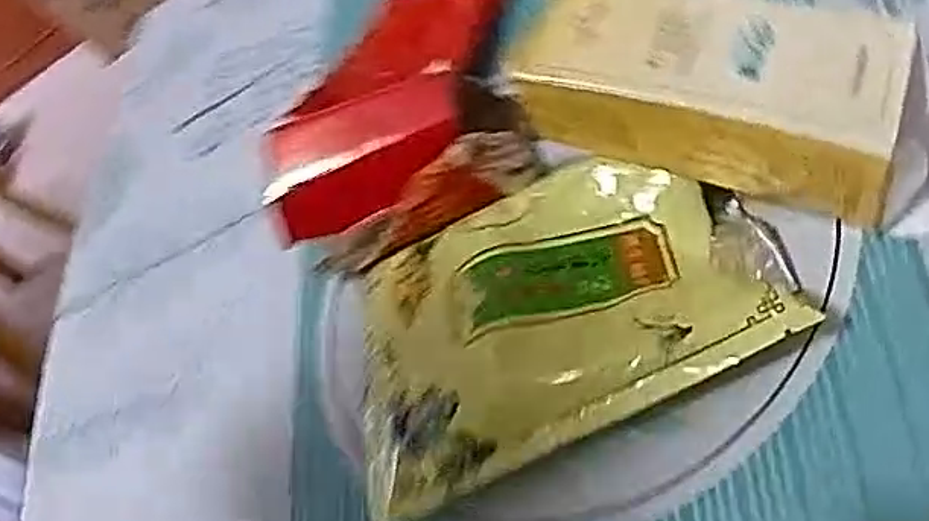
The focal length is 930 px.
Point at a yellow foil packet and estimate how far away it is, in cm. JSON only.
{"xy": [564, 328], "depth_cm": 27.6}
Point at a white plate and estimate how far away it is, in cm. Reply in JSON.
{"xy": [733, 457], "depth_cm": 25.7}
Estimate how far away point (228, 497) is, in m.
0.33
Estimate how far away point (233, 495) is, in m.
0.33
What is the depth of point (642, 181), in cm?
29.9
